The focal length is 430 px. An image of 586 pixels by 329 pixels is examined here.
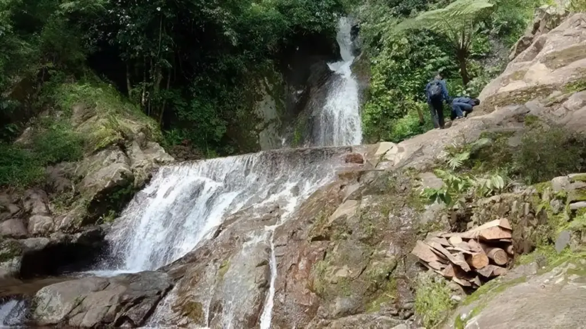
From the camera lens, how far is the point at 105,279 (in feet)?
26.0

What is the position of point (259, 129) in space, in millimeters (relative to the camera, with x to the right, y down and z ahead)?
(-1389, -1460, 17938)

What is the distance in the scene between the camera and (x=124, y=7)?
612 inches

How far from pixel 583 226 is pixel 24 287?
936cm

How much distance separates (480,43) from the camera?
15.2 metres

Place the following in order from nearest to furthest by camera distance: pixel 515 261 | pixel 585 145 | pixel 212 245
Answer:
pixel 515 261
pixel 585 145
pixel 212 245

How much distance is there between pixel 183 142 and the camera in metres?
16.2

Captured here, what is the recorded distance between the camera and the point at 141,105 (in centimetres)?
1593

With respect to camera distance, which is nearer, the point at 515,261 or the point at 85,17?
the point at 515,261

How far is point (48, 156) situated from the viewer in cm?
1216

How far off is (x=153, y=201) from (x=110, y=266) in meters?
2.03

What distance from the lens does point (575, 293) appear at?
2904 millimetres

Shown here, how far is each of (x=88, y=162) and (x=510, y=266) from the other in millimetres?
11178

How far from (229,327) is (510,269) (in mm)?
4155

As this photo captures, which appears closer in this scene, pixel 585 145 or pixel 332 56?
pixel 585 145

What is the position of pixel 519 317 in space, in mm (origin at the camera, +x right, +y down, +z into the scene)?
(1554, 1048, 2961)

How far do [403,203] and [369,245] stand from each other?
2.99 feet

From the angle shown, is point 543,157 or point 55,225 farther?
point 55,225

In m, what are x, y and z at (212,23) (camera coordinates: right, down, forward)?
(-3.16, -5.53, 16.88)

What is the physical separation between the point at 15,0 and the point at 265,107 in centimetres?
938

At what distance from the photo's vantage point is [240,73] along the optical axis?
1827 cm

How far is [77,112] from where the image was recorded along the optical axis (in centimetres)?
1371

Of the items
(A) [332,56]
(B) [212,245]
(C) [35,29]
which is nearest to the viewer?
(B) [212,245]
